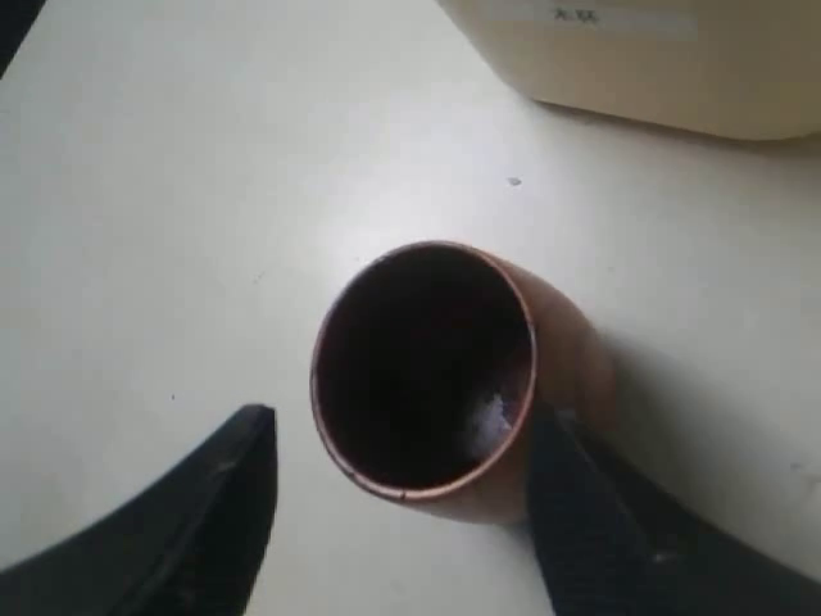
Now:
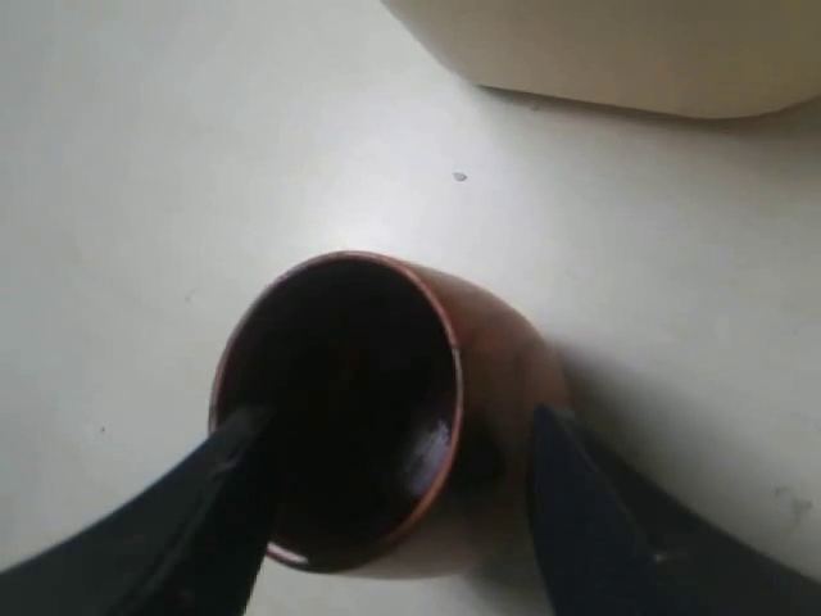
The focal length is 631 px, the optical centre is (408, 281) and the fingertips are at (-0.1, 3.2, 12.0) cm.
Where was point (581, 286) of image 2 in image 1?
[623, 282]
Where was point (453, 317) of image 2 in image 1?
[528, 299]
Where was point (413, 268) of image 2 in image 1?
[493, 258]
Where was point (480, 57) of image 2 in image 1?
[537, 75]
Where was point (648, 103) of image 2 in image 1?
[687, 123]
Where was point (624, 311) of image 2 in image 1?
[660, 305]
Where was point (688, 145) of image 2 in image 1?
[721, 162]
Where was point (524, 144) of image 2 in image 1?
[573, 154]
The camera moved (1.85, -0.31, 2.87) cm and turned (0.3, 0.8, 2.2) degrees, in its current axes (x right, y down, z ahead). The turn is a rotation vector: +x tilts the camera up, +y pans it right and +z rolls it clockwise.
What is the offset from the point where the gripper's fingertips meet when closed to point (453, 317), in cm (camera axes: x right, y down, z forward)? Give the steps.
In image 1: (528, 299)
Lens distortion: small
Without the rotation = (528, 299) rotated by (-0.3, -0.8, -2.2) degrees = (520, 298)
Parallax in x = 520 − 453 = 67 px
Pixels from centre = 520 − 408 = 112 px
Depth = (focal length × move right − pixels from centre × move ahead) ÷ parallax = (631 × 1.85 − 112 × 2.87) ÷ 67 = (1167.35 − 321.44) ÷ 67 = 845.91 ÷ 67 = 12.6 cm
Right of the camera = (x − centre x) × depth ÷ focal length = (453 − 408) × 12.6 ÷ 631 = 0.9 cm
Down from the camera = (y − centre y) × depth ÷ focal length = (317 − 281) × 12.6 ÷ 631 = 0.7 cm
Offset = (right, down, depth) − fingertips = (0.9, 0.7, 12.6) − (-0.1, 3.2, 12.0) = (1.0, -2.5, 0.6) cm
Would closing now pinch that exact spot? no
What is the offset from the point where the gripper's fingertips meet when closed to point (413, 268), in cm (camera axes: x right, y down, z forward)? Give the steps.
In image 1: (493, 258)
Lens distortion: small
Without the rotation = (493, 258) rotated by (-0.3, -0.8, -2.2) degrees = (483, 258)
Parallax in x = 483 − 413 = 70 px
Pixels from centre = 483 − 408 = 75 px
Depth = (focal length × move right − pixels from centre × move ahead) ÷ parallax = (631 × 1.85 − 75 × 2.87) ÷ 70 = (1167.35 − 215.25) ÷ 70 = 952.1 ÷ 70 = 13.6 cm
Right of the camera = (x − centre x) × depth ÷ focal length = (413 − 408) × 13.6 ÷ 631 = 0.1 cm
Down from the camera = (y − centre y) × depth ÷ focal length = (268 − 281) × 13.6 ÷ 631 = -0.3 cm
Offset = (right, down, depth) − fingertips = (0.1, -0.3, 13.6) − (-0.1, 3.2, 12.0) = (0.2, -3.5, 1.6) cm
Would closing now pinch that exact spot? no
